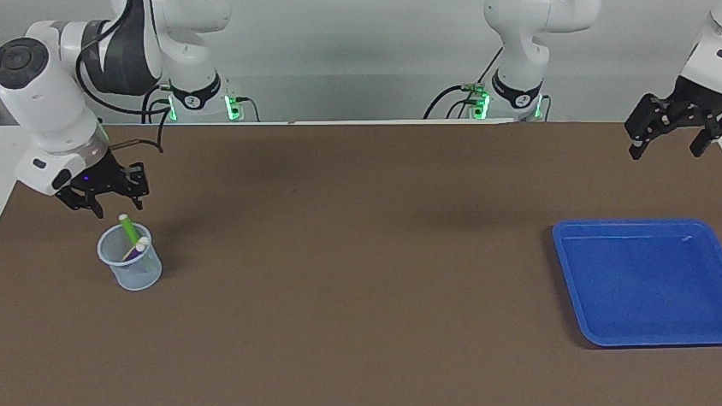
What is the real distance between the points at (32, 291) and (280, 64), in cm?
116.0
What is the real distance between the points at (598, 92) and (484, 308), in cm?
141.9
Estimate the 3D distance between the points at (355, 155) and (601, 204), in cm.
54.1
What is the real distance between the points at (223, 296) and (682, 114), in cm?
78.7
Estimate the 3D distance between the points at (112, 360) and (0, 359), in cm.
18.9
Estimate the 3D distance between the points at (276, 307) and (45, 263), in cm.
46.2
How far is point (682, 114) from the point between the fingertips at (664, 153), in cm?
9.2
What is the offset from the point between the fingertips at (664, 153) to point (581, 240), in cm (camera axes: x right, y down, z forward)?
0.1, 13.5, 29.1
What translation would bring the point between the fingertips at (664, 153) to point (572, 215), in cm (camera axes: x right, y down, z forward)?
0.4, 8.4, 34.0
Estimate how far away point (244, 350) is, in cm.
91.9
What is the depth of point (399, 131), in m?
1.241
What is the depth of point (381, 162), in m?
1.178
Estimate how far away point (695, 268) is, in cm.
102.9
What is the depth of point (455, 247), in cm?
105.0
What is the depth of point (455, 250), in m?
1.046
